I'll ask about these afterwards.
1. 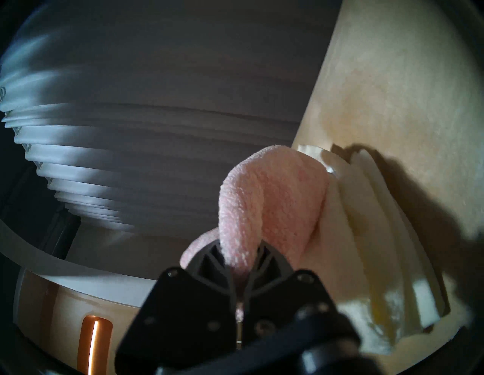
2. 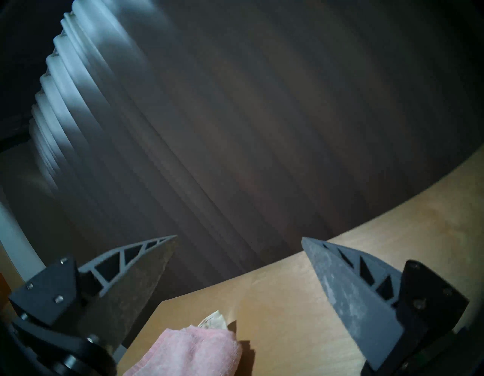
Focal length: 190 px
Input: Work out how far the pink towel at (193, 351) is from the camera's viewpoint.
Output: roughly 25 centimetres
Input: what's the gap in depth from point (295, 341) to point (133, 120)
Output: roughly 81 centimetres
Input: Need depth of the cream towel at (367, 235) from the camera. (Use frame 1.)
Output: roughly 14 centimetres
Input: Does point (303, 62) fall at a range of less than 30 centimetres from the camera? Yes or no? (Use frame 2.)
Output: no
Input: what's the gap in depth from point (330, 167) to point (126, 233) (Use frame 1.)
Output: roughly 206 centimetres
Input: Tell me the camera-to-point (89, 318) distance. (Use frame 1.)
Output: roughly 153 centimetres
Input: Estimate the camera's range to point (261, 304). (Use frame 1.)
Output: roughly 6 centimetres
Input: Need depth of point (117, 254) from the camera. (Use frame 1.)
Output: roughly 213 centimetres
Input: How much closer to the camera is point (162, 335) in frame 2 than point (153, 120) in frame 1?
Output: 68 centimetres
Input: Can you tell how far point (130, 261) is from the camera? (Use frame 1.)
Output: roughly 211 centimetres
